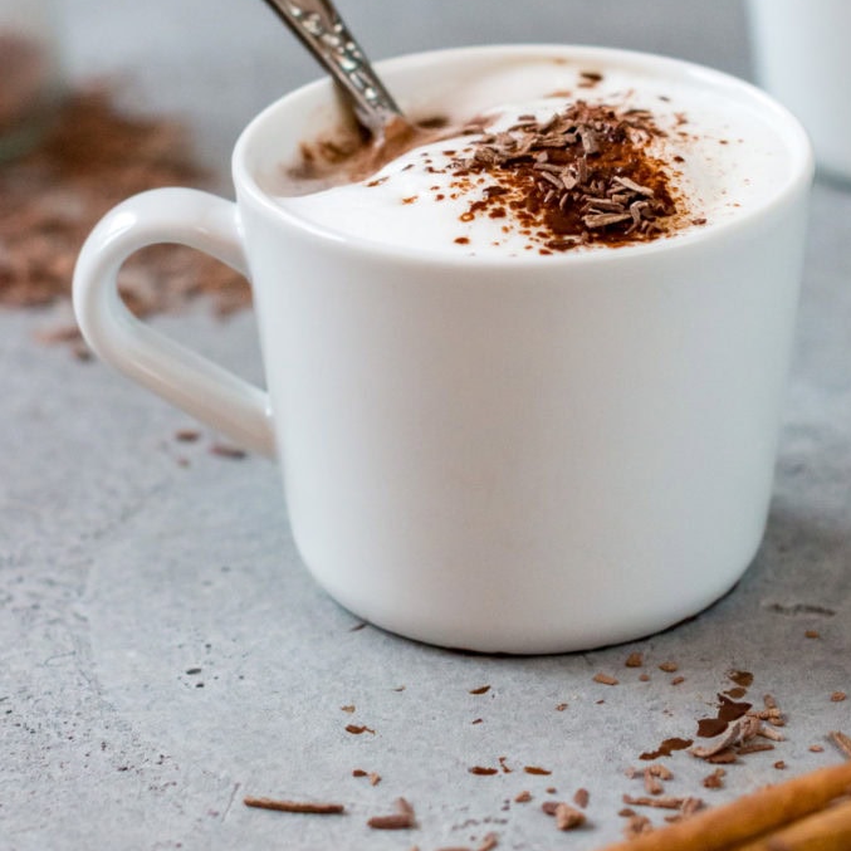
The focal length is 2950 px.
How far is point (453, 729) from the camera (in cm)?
41.9
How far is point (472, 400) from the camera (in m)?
0.413
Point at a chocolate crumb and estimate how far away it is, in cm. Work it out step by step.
Pixel: (293, 806)
Endpoints: (241, 800), (345, 808)
Size in the image = √((345 − 241)² + (808 − 800)²) = 104 px
Actual size ≈ 1.4 cm
Depth = focal length × actual size / size in the image = 2950 × 1.4 / 104 = 39.7 cm
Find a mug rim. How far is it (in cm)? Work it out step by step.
Pixel: (534, 260)
Endpoints: (231, 170), (810, 152)
Size in the image = √((810 − 231)² + (170 − 152)²) = 579 px
Actual size ≈ 8.4 cm
Depth = focal length × actual size / size in the image = 2950 × 8.4 / 579 = 42.8 cm
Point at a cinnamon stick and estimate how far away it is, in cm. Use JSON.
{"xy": [732, 823], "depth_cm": 38.2}
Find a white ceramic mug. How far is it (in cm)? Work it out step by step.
Pixel: (490, 392)
Endpoints: (74, 296), (773, 453)
Size in the image = √((773 − 74)² + (453 − 296)²) = 716 px
Actual size ≈ 10.3 cm
Depth = focal length × actual size / size in the image = 2950 × 10.3 / 716 = 42.4 cm
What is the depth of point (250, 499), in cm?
48.1
